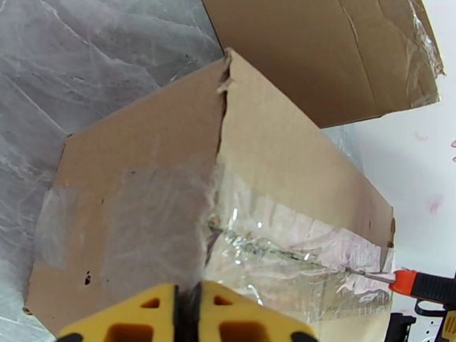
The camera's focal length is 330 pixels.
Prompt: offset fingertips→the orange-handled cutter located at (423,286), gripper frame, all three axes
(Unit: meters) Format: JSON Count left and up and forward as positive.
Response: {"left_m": -0.124, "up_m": -0.047, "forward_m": 0.014}

